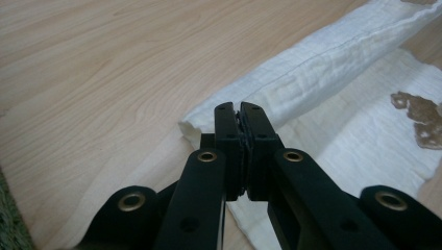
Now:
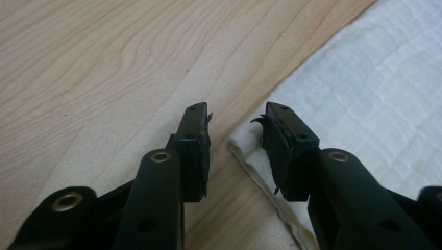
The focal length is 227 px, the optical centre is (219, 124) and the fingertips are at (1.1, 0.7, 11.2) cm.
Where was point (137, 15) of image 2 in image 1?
[146, 89]
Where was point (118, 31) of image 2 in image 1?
[135, 99]
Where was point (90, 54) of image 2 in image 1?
[117, 113]
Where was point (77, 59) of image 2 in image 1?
[109, 116]
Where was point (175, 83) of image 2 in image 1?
[167, 130]
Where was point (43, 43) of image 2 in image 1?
[90, 106]
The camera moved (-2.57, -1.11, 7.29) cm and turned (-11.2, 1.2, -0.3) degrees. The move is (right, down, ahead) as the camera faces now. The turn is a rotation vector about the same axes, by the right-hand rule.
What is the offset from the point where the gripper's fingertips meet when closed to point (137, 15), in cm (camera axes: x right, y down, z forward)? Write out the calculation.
In image 1: (146, 89)
Lens distortion: small
With the camera's turn undone = (146, 89) rotated by (11.2, -1.2, 0.3) degrees = (137, 41)
Parallax in y = 41 - 15 = 26 px
Pixels from centre = 41 - 124 = -83 px
Depth = (focal length * move down - pixels from centre * move ahead) / parallax = (227 * (-1.11) - (-83) * 7.29) / 26 = (-251.97 - (-605.07)) / 26 = 353.1 / 26 = 13.6 cm
Right of the camera = (x - centre x) * depth / focal length = (137 - 219) * 13.6 / 227 = -4.9 cm
Down from the camera = (y - centre y) * depth / focal length = (15 - 124) * 13.6 / 227 = -6.5 cm
Offset = (right, down, depth) - fingertips = (-4.9, -6.5, 13.6) - (1.1, 0.7, 11.2) = (-6.0, -7.2, 2.4) cm
If I closed now, would that point be between the fingertips? no
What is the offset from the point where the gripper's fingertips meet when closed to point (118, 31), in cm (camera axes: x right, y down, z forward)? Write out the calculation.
In image 1: (135, 99)
Lens distortion: small
With the camera's turn undone = (135, 99) rotated by (11.2, -1.2, 0.3) degrees = (126, 52)
Parallax in y = 52 - 31 = 21 px
Pixels from centre = 52 - 124 = -72 px
Depth = (focal length * move down - pixels from centre * move ahead) / parallax = (227 * (-1.11) - (-72) * 7.29) / 21 = (-251.97 - (-524.88)) / 21 = 272.91 / 21 = 13.0 cm
Right of the camera = (x - centre x) * depth / focal length = (118 - 219) * 13.0 / 227 = -5.8 cm
Down from the camera = (y - centre y) * depth / focal length = (31 - 124) * 13.0 / 227 = -5.3 cm
Offset = (right, down, depth) - fingertips = (-5.8, -5.3, 13.0) - (1.1, 0.7, 11.2) = (-6.9, -6.0, 1.8) cm
If I closed now, would that point be between the fingertips? no
